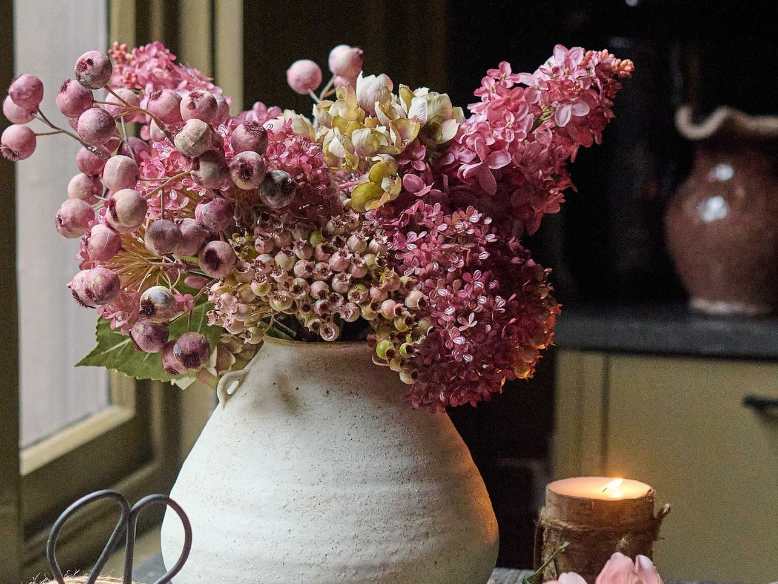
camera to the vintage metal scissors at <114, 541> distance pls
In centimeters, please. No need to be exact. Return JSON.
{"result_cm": 110}

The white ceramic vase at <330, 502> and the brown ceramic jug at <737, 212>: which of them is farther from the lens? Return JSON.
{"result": "brown ceramic jug"}

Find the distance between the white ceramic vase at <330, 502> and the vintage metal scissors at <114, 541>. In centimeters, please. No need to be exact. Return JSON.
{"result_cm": 15}

